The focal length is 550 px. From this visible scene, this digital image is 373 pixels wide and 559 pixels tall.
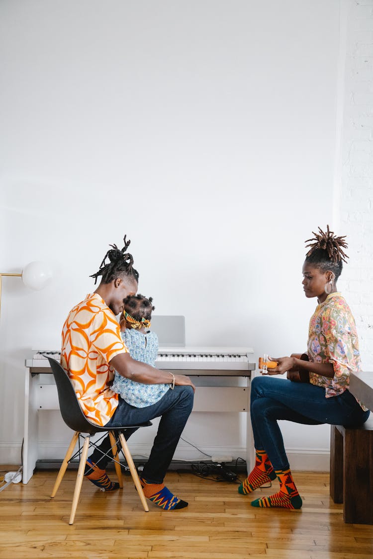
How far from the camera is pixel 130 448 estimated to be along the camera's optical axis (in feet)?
11.8

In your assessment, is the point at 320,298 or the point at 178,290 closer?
the point at 320,298

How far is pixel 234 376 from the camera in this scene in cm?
339

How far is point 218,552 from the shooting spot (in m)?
2.30

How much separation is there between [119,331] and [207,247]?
1.25 m

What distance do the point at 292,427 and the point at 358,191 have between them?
62.4 inches

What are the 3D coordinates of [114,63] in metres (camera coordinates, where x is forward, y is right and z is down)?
(3.64, -0.48, -1.44)

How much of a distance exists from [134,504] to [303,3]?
3.22 m

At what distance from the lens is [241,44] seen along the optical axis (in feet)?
11.8

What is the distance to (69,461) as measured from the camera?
3.37 m

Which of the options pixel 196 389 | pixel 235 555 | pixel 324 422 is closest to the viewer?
pixel 235 555

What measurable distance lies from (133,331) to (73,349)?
1.19 feet

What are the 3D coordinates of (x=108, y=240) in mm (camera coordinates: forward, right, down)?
(3598, -511, -255)

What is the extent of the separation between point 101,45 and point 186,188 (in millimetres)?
1114

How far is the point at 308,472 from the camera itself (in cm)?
344

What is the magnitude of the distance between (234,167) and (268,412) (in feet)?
5.30

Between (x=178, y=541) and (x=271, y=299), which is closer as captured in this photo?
(x=178, y=541)

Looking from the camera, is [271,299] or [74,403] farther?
[271,299]

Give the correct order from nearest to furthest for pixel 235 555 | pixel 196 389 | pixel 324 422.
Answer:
pixel 235 555 → pixel 324 422 → pixel 196 389

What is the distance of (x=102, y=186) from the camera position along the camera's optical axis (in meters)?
3.61

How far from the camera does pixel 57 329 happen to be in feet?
11.8

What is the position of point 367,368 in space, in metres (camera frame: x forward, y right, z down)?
(3.49, 1.16, 0.57)

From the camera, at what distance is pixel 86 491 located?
3.01 m
